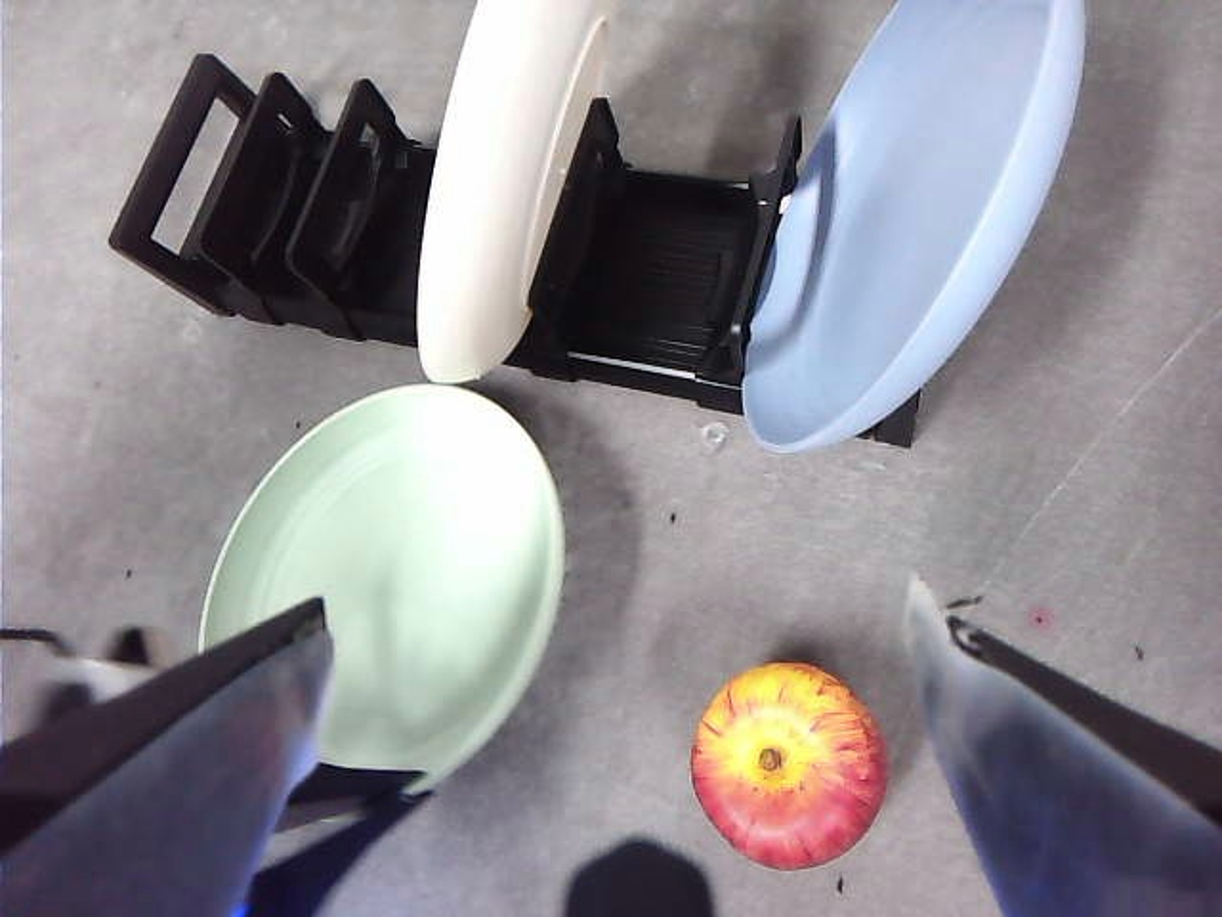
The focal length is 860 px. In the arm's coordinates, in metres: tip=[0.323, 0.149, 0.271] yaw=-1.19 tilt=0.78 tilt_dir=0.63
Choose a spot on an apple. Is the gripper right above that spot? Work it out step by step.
Apple: at (787, 767)
Where the gripper would land: (748, 722)
Error right in the picture ≈ 0.013 m
Error up in the picture ≈ -0.015 m
Picture right, in the arm's axes = (cos(yaw), sin(yaw)) = (cos(-1.19), sin(-1.19)) = (0.372, -0.928)
Picture up, in the arm's axes = (-sin(yaw), cos(yaw)) = (0.928, 0.372)
Move = error right · picture right + error up · picture up = 0.013 · (0.372, -0.928) + (-0.015) · (0.928, 0.372) = (-0.009, -0.018) m
New position = tip + move = (0.323, 0.149) + (-0.009, -0.018) = (0.314, 0.131) m
Distance to move = √((-0.009)² + (-0.018)²) = 0.02012 m
Lined up (within 0.02 m)? 0.02012 ≥ 0.02, so no
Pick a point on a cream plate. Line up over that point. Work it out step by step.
Cream plate: at (501, 182)
Where the gripper would land: (748, 722)
Error right in the picture ≈ -0.062 m
Error up in the picture ≈ 0.160 m
Picture right, in the arm's axes = (cos(yaw), sin(yaw)) = (cos(-1.19), sin(-1.19)) = (0.372, -0.928)
Picture up, in the arm's axes = (-sin(yaw), cos(yaw)) = (0.928, 0.372)
Move = error right · picture right + error up · picture up = -0.062 · (0.372, -0.928) + 0.160 · (0.928, 0.372) = (0.125, 0.117) m
New position = tip + move = (0.323, 0.149) + (0.125, 0.117) = (0.448, 0.266) m
Distance to move = √(0.125² + 0.117²) = 0.171 m
Already lined up (within 0.02 m)? 0.171 ≥ 0.02, so no
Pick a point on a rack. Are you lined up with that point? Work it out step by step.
Rack: at (650, 251)
Where the gripper would land: (748, 722)
Error right in the picture ≈ -0.043 m
Error up in the picture ≈ 0.234 m
Picture right, in the arm's axes = (cos(yaw), sin(yaw)) = (cos(-1.19), sin(-1.19)) = (0.372, -0.928)
Picture up, in the arm's axes = (-sin(yaw), cos(yaw)) = (0.928, 0.372)
Move = error right · picture right + error up · picture up = -0.043 · (0.372, -0.928) + 0.234 · (0.928, 0.372) = (0.201, 0.127) m
New position = tip + move = (0.323, 0.149) + (0.201, 0.127) = (0.524, 0.276) m
Distance to move = √(0.201² + 0.127²) = 0.238 m
Lined up (within 0.02 m)? 0.238 ≥ 0.02, so no
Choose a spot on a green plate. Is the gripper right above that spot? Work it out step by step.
Green plate: at (392, 562)
Where the gripper would land: (748, 722)
Error right in the picture ≈ -0.178 m
Error up in the picture ≈ 0.082 m
Picture right, in the arm's axes = (cos(yaw), sin(yaw)) = (cos(-1.19), sin(-1.19)) = (0.372, -0.928)
Picture up, in the arm's axes = (-sin(yaw), cos(yaw)) = (0.928, 0.372)
Move = error right · picture right + error up · picture up = -0.178 · (0.372, -0.928) + 0.082 · (0.928, 0.372) = (0.010, 0.196) m
New position = tip + move = (0.323, 0.149) + (0.010, 0.196) = (0.333, 0.345) m
Distance to move = √(0.010² + 0.196²) = 0.196 m
Lined up (within 0.02 m)? 0.196 ≥ 0.02, so no
